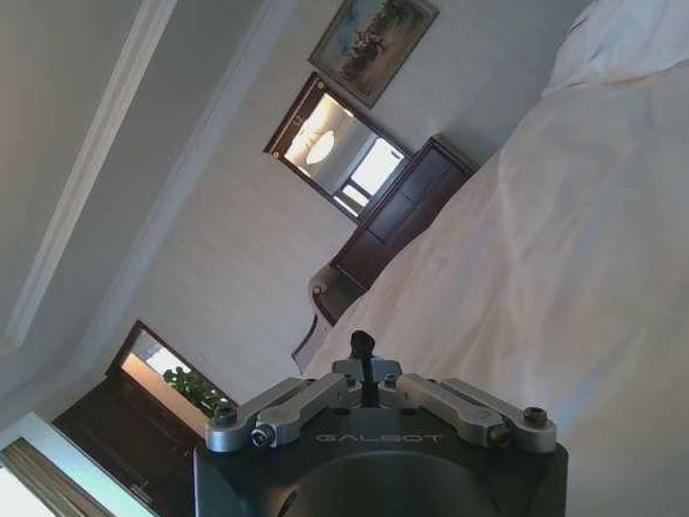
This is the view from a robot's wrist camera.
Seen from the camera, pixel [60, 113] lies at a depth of 260 centimeters.
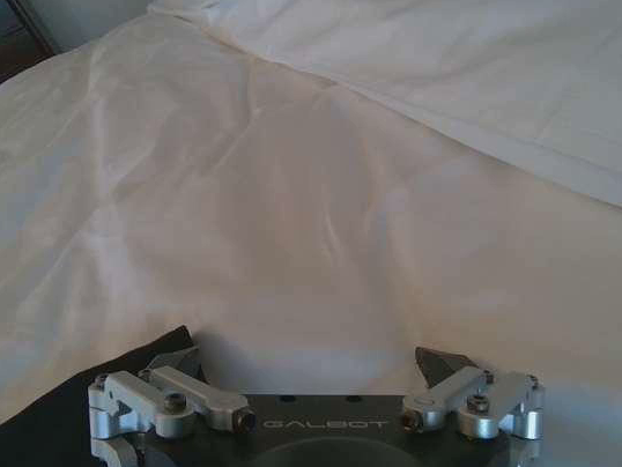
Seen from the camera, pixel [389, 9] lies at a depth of 34 centimeters.
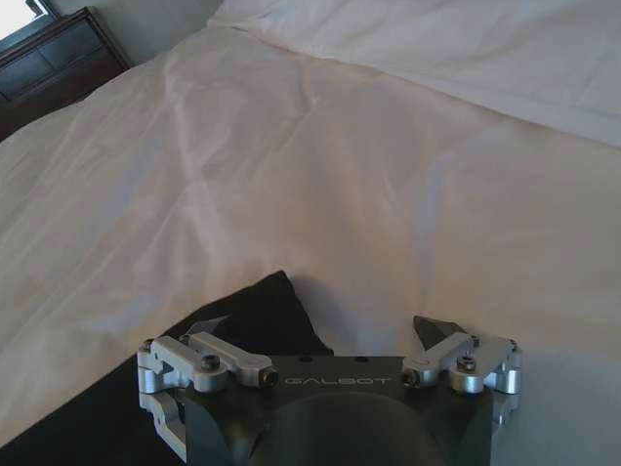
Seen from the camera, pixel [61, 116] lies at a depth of 111 centimeters.
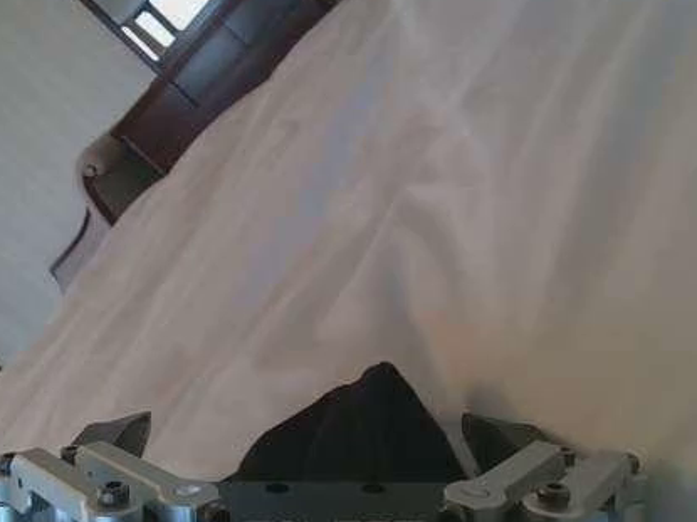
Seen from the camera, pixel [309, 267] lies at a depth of 35 centimeters.
